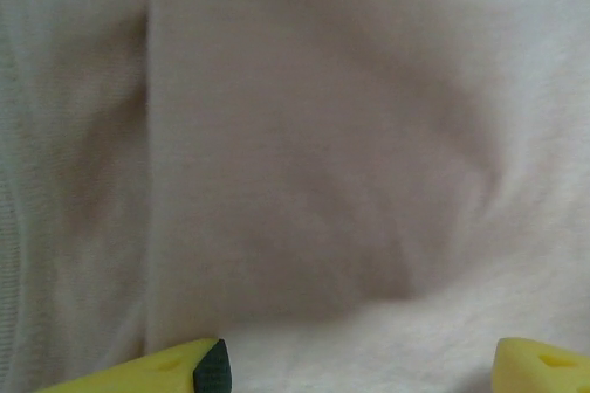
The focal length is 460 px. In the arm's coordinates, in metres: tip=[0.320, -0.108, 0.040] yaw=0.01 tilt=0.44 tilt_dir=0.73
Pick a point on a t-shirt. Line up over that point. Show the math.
T-shirt: pixel (388, 145)
Spot straight below the gripper: (335, 324)
Error right in the picture: about 0.012 m
Error up in the picture: about 0.042 m
Picture right, in the arm's axes = (cos(yaw), sin(yaw)) = (cos(0.01), sin(0.01)) = (1.000, 0.010)
Picture up, in the arm's axes = (-sin(yaw), cos(yaw)) = (-0.010, 1.000)
Move = error right * picture right + error up * picture up = 0.012 * (1.000, 0.010) + 0.042 * (-0.010, 1.000) = (0.012, 0.042) m
Goal = tip + move = (0.320, -0.108) + (0.012, 0.042) = (0.332, -0.066) m
Length of the move = sqrt(0.012^2 + 0.042^2) = 0.044 m
Lined up before the move (within 0.02 m)? 0.044 >= 0.02, so no
